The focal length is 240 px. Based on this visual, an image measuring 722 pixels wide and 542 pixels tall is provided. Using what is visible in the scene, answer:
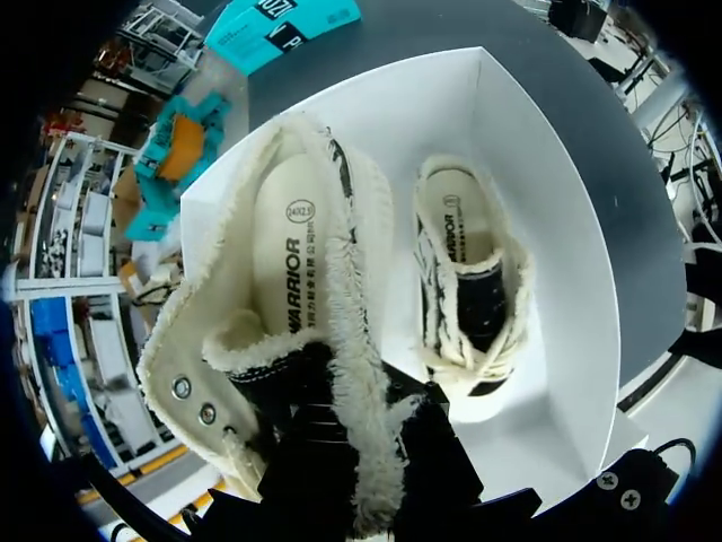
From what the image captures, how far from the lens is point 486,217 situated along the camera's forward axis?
20.0 centimetres

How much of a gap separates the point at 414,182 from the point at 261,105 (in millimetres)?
332

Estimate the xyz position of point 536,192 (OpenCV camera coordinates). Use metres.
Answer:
(0.135, -0.068, 0.147)

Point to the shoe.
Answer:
(296, 281)

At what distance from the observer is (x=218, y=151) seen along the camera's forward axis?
126.1 cm

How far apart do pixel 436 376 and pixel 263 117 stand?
45.0 centimetres

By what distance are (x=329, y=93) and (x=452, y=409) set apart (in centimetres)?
27.6

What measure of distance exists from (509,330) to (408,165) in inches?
7.98

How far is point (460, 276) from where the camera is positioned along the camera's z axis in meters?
0.16

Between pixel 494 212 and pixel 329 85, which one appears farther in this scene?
pixel 329 85

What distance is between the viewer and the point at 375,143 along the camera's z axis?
0.702ft

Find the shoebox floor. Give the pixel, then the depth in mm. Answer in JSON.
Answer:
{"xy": [564, 295], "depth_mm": 147}

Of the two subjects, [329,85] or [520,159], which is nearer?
[520,159]

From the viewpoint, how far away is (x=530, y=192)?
0.16 metres

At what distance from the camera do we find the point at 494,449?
19.8 cm

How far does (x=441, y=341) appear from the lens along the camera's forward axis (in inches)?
6.88

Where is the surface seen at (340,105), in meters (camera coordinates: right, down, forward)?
(-0.020, -0.130, 0.146)

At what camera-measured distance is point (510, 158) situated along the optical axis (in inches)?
6.56

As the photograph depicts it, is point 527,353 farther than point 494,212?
Yes
